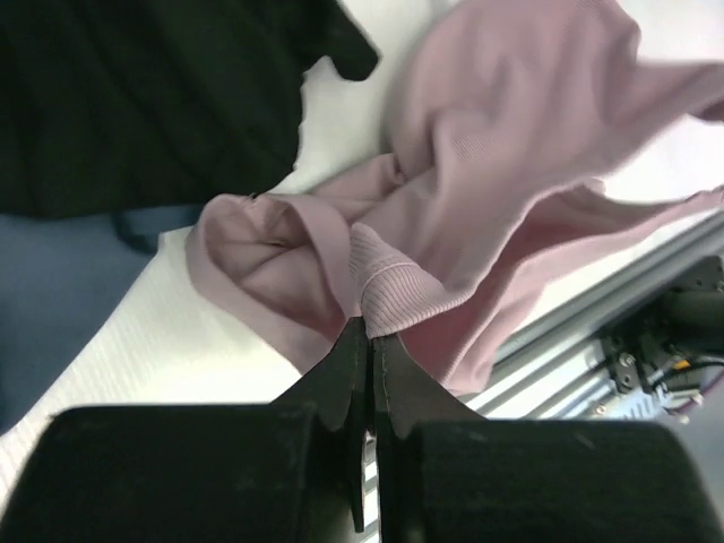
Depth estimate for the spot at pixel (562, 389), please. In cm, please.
Its depth is about 38.7 centimeters.
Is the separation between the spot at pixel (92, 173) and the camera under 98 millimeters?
Nope
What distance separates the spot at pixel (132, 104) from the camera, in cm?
The camera is 18.7 centimeters from the spot at pixel (132, 104).
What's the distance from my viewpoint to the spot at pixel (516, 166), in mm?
The depth is 261 millimeters.
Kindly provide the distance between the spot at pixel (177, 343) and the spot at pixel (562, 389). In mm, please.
Approximately 318 millimeters.
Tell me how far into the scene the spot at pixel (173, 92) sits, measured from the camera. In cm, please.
The spot at pixel (173, 92) sits about 19.2 centimeters away.
